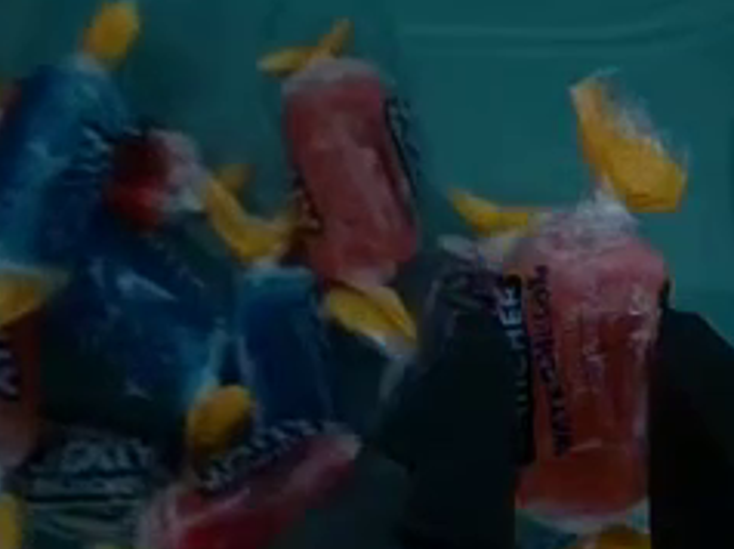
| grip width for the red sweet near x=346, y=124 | 0.7 inches |
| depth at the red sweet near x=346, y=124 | 6.1 inches |
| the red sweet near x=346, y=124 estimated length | 1.3 inches |
